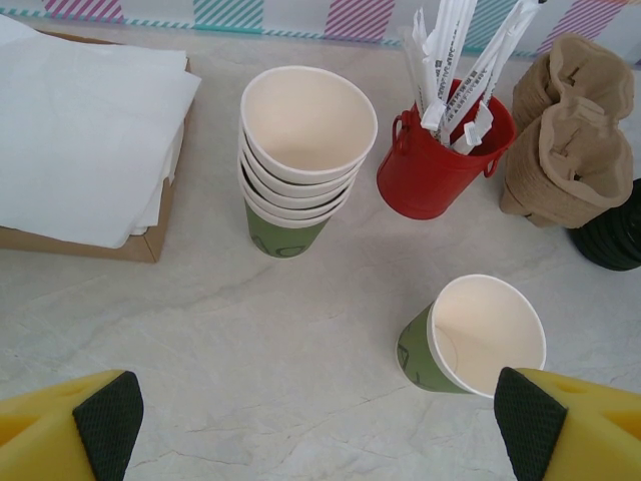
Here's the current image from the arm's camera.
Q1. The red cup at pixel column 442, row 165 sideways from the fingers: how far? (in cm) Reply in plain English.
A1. Probably 11.5 cm right.

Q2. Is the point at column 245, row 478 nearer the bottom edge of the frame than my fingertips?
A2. Yes.

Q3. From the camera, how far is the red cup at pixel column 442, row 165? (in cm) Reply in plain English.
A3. About 35.4 cm.

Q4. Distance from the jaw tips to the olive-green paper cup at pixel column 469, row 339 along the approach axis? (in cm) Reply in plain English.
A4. About 22.5 cm.

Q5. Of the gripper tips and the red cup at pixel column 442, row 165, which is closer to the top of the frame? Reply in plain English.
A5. The red cup at pixel column 442, row 165 is nearer the top of the frame than the gripper tips.

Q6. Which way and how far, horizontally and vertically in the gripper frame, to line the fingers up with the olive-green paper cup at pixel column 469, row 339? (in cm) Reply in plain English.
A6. It's 14.6 cm right and 17.3 cm down in the gripper's frame.

